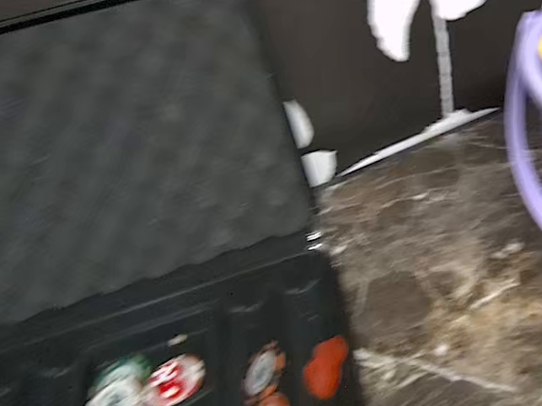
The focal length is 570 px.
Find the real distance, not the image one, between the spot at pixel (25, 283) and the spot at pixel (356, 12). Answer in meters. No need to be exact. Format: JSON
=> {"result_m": 0.34}
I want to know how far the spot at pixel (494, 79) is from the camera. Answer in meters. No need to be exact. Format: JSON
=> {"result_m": 0.60}
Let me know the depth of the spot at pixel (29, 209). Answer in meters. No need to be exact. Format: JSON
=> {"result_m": 0.48}
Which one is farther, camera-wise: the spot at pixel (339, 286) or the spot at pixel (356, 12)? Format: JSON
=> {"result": "spot at pixel (356, 12)"}
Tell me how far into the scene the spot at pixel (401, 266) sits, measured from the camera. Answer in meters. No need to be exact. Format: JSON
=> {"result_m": 0.48}
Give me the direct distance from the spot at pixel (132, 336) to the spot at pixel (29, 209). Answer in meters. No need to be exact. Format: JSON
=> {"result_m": 0.11}
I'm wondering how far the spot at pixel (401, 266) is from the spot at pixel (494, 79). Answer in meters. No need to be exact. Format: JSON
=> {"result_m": 0.26}
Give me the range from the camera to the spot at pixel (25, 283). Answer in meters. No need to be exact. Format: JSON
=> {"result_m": 0.51}
